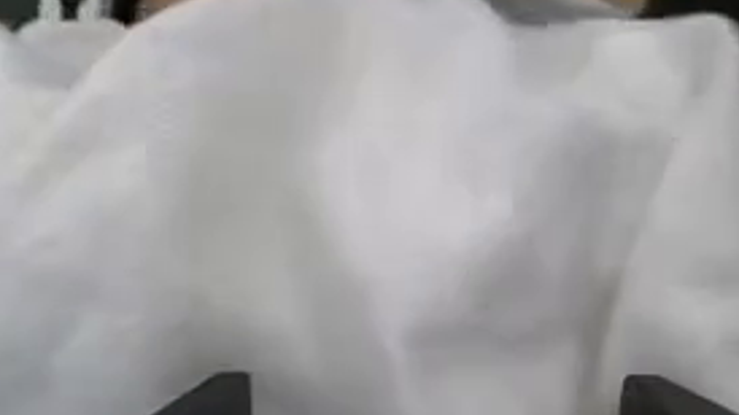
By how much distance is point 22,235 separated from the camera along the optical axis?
121 mm

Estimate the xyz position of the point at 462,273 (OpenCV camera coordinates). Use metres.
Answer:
(0.013, 0.009, 0.123)

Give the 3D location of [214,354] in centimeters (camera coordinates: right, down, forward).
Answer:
(-2.1, 2.0, 11.9)

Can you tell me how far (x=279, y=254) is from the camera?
4.98 inches

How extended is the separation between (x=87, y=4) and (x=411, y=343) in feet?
0.707

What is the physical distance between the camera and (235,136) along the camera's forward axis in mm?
135

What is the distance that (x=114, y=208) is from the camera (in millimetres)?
123

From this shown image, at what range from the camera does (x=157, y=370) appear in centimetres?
11.7

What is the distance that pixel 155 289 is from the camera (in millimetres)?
120

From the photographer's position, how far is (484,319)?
12.3 cm

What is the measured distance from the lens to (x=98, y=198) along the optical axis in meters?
0.124

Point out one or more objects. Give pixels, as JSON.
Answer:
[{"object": "white cloth", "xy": [432, 413]}]

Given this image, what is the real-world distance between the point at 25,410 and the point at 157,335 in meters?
0.020
